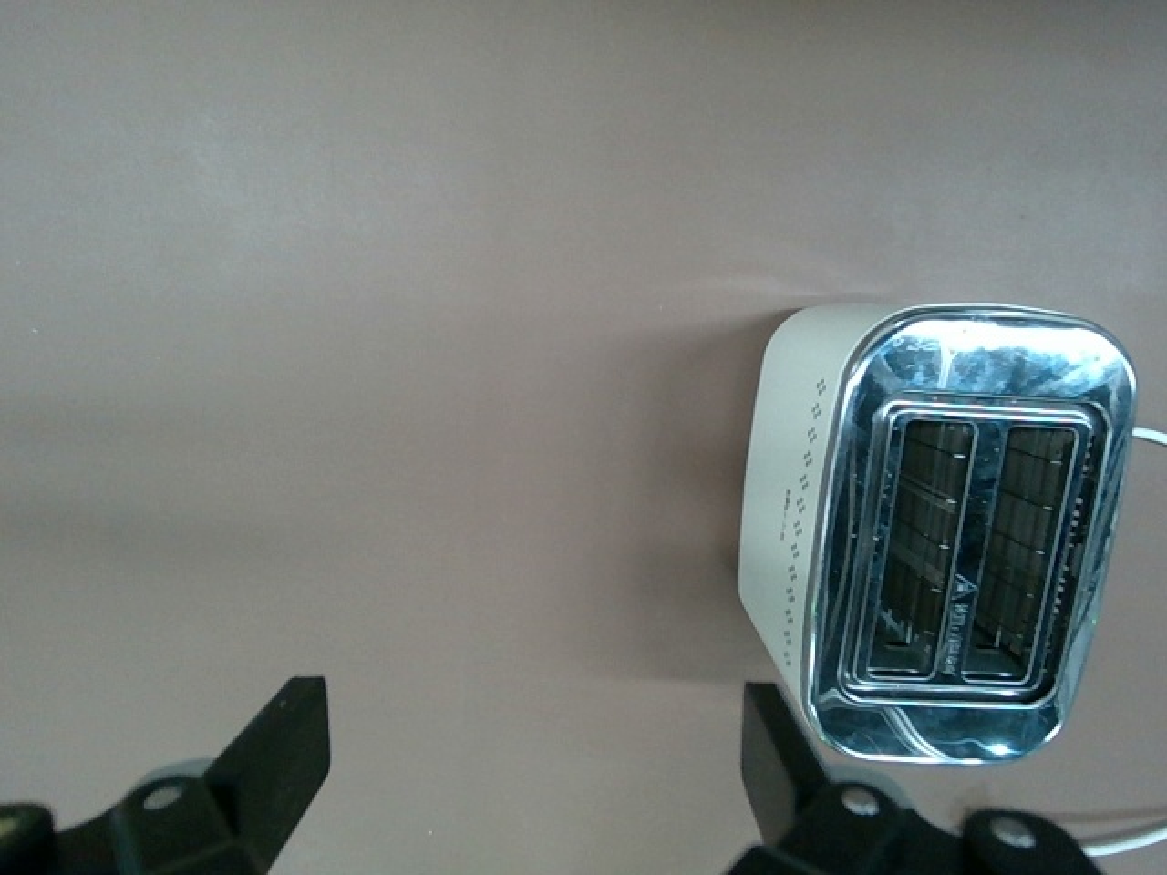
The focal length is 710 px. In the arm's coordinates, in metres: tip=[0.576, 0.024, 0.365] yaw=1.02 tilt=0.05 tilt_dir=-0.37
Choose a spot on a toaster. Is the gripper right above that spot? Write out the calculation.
Toaster: pixel (939, 529)
Where the gripper would land: (564, 439)
Offset right in the image ≈ 0.199 m
Offset up in the image ≈ -0.023 m
Image right, in the arm's axes = (cos(yaw), sin(yaw)) = (cos(1.02), sin(1.02)) = (0.523, 0.852)
Image up, in the arm's axes = (-sin(yaw), cos(yaw)) = (-0.852, 0.523)
Move = offset right × image right + offset up × image up = 0.199 × (0.523, 0.852) + (-0.023) × (-0.852, 0.523) = (0.124, 0.158) m
New position = tip + move = (0.576, 0.024) + (0.124, 0.158) = (0.700, 0.182) m
Length of the move = √(0.124² + 0.158²) = 0.201 m
Lined up (within 0.02 m)? 0.201 ≥ 0.02, so no
